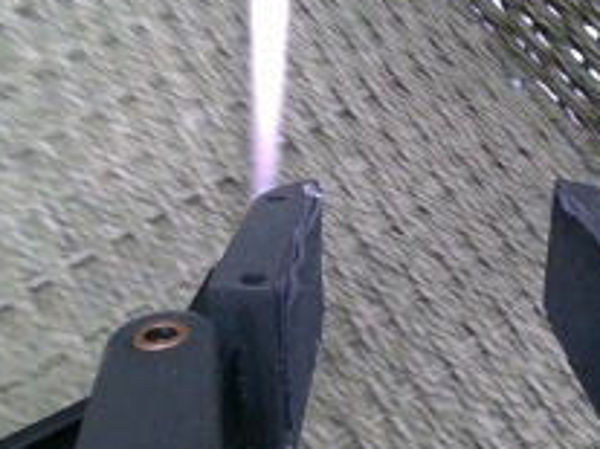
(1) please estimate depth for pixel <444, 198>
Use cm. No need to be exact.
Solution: ~22 centimeters
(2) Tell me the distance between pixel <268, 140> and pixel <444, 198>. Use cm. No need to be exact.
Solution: ~7 centimeters
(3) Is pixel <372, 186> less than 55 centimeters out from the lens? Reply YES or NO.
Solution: YES
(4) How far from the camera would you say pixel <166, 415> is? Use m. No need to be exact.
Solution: ~0.06 meters
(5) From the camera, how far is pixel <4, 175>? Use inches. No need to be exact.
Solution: ~9 inches
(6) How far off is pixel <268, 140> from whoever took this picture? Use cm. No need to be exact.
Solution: ~23 centimeters
